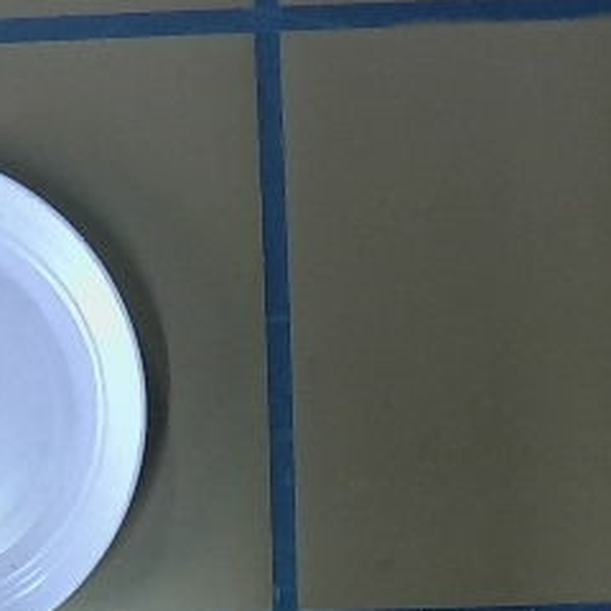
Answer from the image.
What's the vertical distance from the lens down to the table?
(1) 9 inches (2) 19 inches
2

